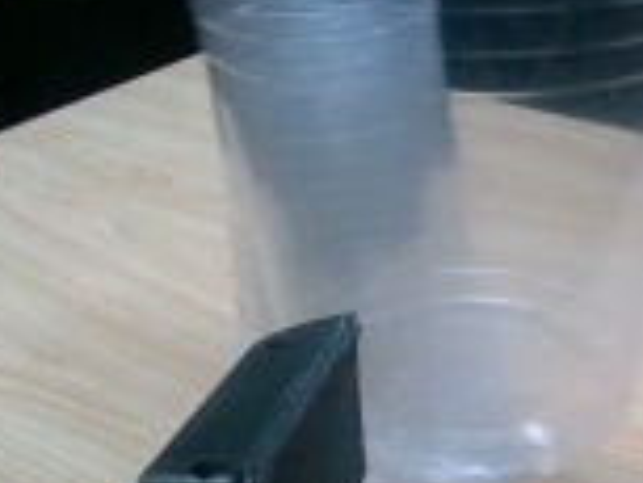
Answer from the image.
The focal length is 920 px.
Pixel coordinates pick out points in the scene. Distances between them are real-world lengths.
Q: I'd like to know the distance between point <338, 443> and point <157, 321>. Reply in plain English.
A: Approximately 358 millimetres.
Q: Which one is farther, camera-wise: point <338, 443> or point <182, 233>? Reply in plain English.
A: Looks like point <182, 233>.
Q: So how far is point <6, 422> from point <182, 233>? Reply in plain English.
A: About 154 millimetres apart.
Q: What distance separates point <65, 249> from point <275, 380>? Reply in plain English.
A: My estimate is 446 millimetres.
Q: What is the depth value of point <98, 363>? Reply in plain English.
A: About 418 millimetres from the camera.
